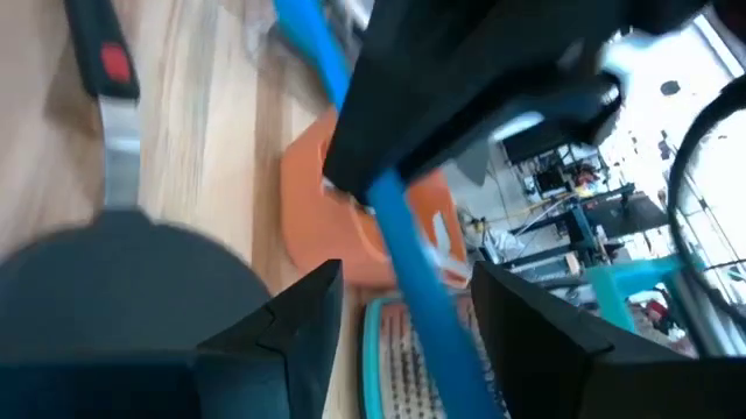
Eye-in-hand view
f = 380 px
Distance from the claw tips to the red inset near (114,62) is estimated at 8.0in.
